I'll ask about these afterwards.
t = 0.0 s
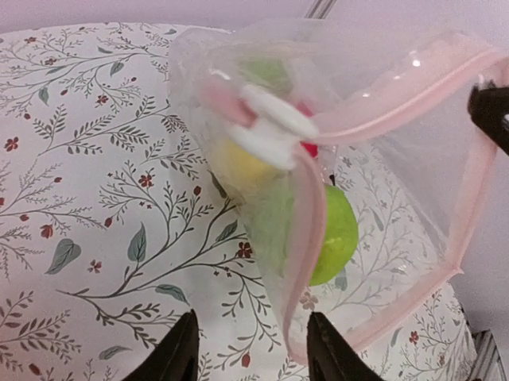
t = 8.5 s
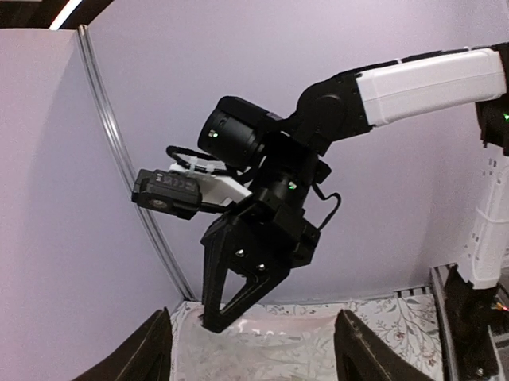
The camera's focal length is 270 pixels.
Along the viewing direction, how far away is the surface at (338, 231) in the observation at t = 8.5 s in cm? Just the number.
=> 57.7
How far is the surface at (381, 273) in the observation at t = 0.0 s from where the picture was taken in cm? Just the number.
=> 28.1
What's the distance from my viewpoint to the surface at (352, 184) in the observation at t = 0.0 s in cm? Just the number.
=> 33.8
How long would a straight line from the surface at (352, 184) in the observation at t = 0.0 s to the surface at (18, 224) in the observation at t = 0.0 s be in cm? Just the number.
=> 36.4
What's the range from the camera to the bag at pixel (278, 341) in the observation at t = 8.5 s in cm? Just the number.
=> 51.8
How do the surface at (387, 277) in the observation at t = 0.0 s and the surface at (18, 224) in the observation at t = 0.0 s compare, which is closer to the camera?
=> surface at (18, 224) in the observation at t = 0.0 s
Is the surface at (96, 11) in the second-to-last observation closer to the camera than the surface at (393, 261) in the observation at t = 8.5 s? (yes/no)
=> yes
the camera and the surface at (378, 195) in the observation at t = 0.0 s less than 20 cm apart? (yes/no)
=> no
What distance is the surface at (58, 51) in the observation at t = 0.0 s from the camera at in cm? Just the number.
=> 25.8
